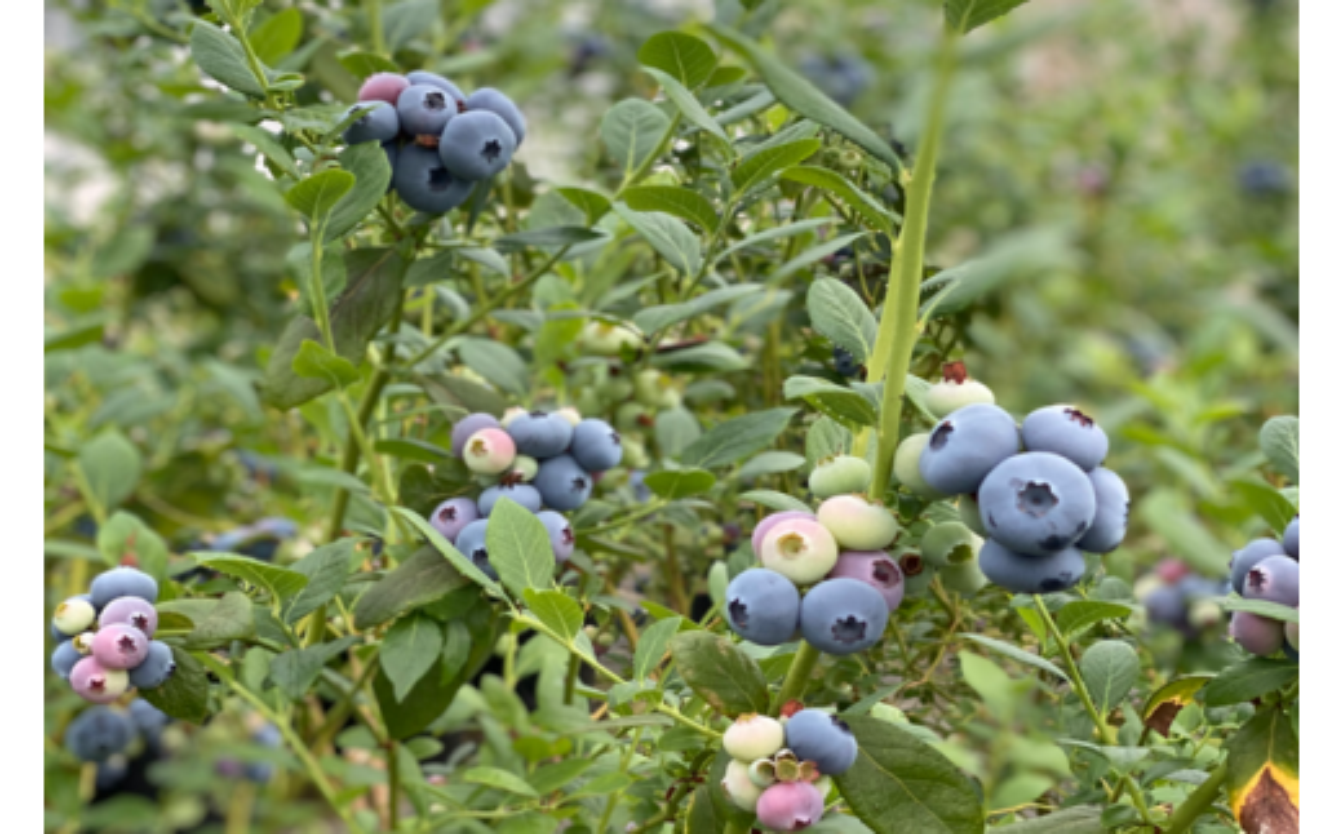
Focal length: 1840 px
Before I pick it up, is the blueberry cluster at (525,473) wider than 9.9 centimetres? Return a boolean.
false

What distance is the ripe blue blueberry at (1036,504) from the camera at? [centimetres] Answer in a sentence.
Measured from the camera, the ripe blue blueberry at (1036,504) is 27.5 centimetres away.

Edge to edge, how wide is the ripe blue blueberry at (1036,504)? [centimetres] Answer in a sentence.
Width-wise, the ripe blue blueberry at (1036,504) comes in at 1.7 centimetres.

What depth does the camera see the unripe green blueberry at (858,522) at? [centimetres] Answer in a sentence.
The z-distance from the camera to the unripe green blueberry at (858,522) is 29.3 centimetres.

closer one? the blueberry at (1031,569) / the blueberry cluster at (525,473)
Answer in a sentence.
From the camera's viewpoint, the closer of the blueberry at (1031,569) and the blueberry cluster at (525,473) is the blueberry.

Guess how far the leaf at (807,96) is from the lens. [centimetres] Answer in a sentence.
From the lens, the leaf at (807,96) is about 28.1 centimetres away.

